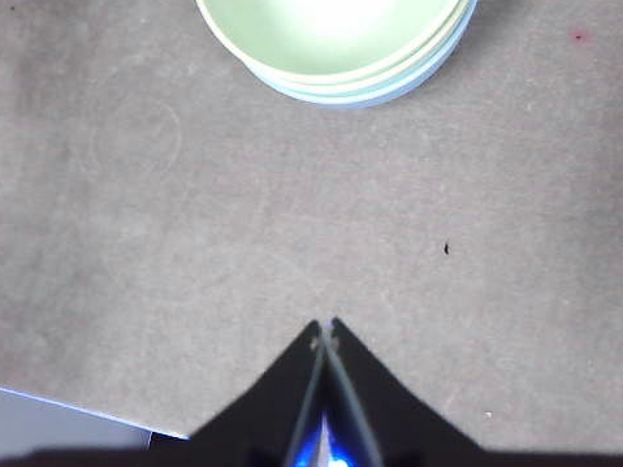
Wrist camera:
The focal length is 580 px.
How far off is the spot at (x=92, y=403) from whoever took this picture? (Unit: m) 0.362 meters
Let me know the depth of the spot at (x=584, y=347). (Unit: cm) 29.1 centimeters
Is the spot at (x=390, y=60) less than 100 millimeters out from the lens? no
